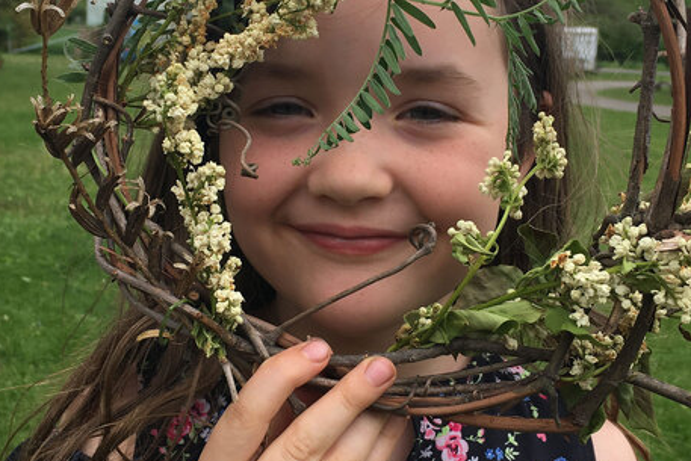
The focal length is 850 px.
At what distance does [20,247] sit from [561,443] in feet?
21.0

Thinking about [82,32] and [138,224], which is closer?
[138,224]

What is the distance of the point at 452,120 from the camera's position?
1379 mm

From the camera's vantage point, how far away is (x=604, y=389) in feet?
3.44

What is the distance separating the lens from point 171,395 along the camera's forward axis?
1613mm

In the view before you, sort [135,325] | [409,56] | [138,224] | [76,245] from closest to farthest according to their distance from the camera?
[138,224] → [409,56] → [135,325] → [76,245]

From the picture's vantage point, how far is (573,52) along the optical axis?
1.94m

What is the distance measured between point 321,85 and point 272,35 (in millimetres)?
223

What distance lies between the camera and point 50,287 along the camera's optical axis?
6253 mm

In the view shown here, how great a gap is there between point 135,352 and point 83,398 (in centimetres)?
13

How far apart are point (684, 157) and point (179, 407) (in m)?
1.06

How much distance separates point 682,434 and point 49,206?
6.54 m

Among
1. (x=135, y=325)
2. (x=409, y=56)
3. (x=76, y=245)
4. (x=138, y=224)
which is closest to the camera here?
(x=138, y=224)

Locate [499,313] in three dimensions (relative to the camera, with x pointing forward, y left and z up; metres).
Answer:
(1.03, -0.18, -0.10)

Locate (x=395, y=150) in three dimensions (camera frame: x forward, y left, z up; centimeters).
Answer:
(132, -8, 12)

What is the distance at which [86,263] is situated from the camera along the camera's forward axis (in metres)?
6.53

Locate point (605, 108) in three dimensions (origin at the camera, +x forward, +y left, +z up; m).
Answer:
(2.63, -0.80, 0.38)

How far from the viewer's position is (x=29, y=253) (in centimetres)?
708

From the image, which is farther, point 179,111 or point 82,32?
point 82,32

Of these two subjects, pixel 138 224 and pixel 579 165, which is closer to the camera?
pixel 138 224

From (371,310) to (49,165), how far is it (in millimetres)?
10603

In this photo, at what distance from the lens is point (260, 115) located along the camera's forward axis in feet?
4.55

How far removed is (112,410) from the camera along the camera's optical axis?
5.40 ft
